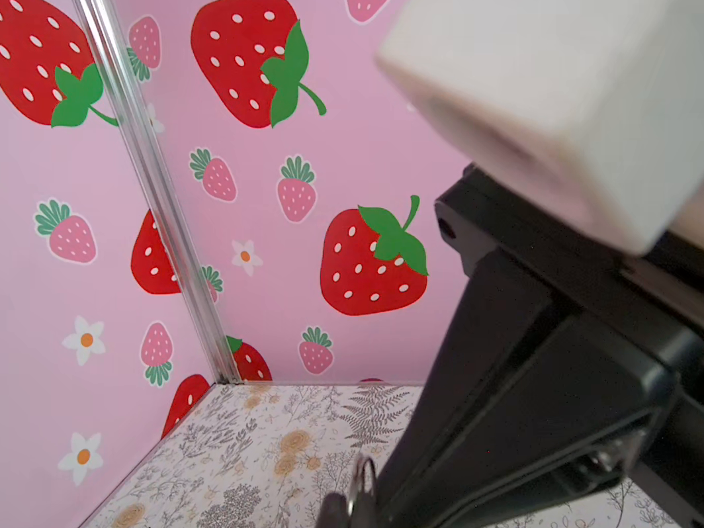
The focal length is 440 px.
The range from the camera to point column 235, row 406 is 28.6in.
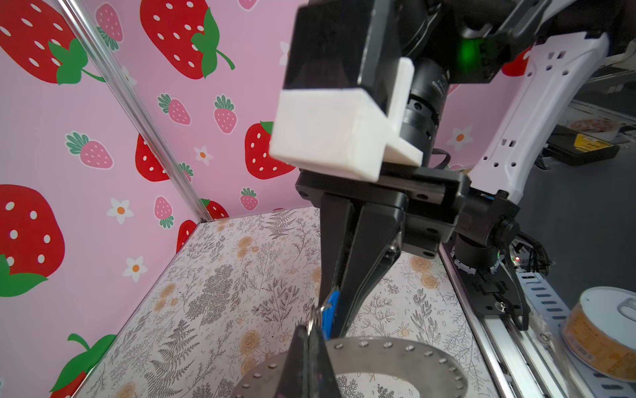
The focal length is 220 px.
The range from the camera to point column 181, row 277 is 23.7in.
